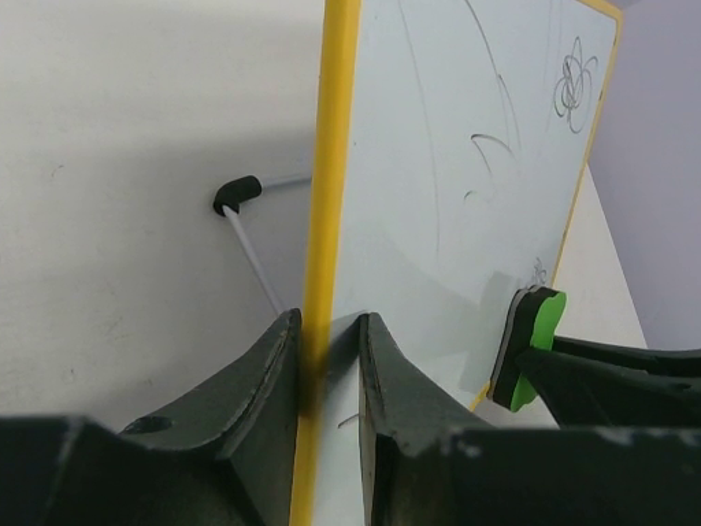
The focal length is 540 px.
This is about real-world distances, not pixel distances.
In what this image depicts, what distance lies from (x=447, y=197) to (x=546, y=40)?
0.090 metres

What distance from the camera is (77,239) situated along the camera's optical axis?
0.185 meters

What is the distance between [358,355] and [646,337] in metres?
0.816

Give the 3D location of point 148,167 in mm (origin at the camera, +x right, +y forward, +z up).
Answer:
(-81, 214, 38)

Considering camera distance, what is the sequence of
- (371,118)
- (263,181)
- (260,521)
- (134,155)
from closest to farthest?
(260,521) < (371,118) < (134,155) < (263,181)

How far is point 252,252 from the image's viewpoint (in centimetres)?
24.0

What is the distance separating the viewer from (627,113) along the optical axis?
0.811m

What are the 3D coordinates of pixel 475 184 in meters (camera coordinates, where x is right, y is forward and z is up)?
(0.044, 0.189, 0.028)

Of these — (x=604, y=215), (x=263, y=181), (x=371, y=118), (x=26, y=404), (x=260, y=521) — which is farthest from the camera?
(x=604, y=215)

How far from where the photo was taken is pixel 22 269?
170 millimetres

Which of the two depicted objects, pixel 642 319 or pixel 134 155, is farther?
pixel 642 319

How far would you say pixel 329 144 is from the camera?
0.365ft

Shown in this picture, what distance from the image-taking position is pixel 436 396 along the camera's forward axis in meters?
0.087

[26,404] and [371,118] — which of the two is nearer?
[371,118]

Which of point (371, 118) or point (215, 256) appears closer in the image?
point (371, 118)

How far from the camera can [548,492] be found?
31mm

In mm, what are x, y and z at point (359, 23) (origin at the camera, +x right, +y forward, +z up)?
(2, 105, 47)

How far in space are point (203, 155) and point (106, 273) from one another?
0.073m

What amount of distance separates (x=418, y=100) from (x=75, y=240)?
0.127 m

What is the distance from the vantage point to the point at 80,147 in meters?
0.195

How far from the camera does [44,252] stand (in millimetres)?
176

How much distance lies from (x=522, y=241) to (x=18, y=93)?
22.7 cm

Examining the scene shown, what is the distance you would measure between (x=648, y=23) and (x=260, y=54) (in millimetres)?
737
